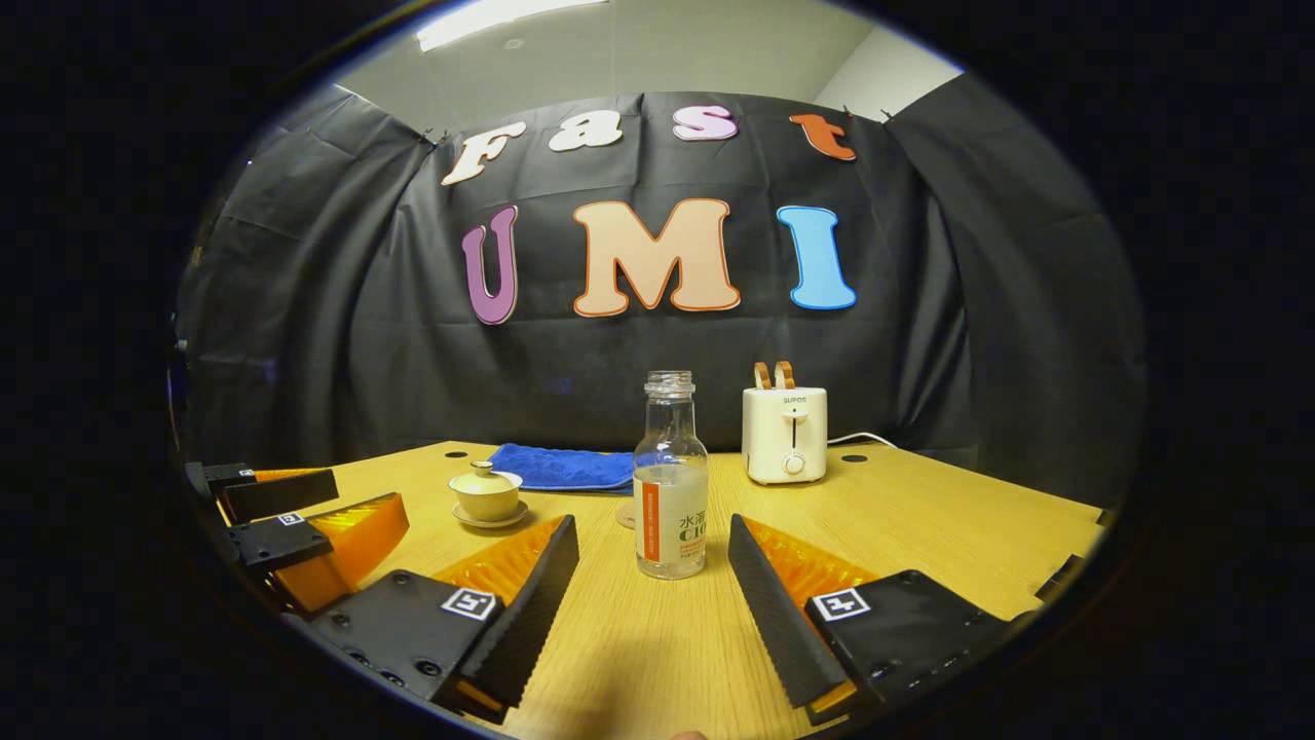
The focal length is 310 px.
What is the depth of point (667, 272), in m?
0.61
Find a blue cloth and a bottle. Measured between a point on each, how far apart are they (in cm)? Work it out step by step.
Blue cloth: at (550, 469), depth ≈ 48.5 cm
Bottle: at (669, 453), depth ≈ 23.5 cm
Difference across the image ≈ 20.9 cm
Depth difference = 48.5 − 23.5 = 25.0 cm
Straight-line distance = √(difference across the image² + depth difference²) = √(20.9² + 25.0²) = 32.6 cm
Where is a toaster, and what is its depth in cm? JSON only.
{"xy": [783, 433], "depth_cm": 43.9}
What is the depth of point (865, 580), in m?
0.07
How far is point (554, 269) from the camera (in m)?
0.62
